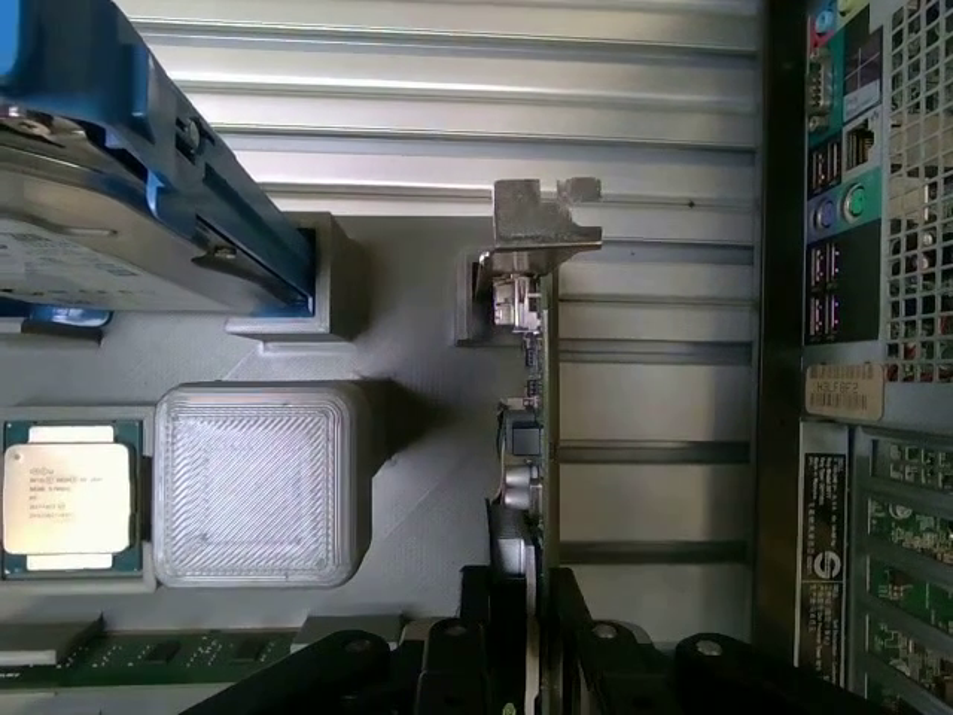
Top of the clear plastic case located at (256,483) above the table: 145mm
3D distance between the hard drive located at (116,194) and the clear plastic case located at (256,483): 52mm
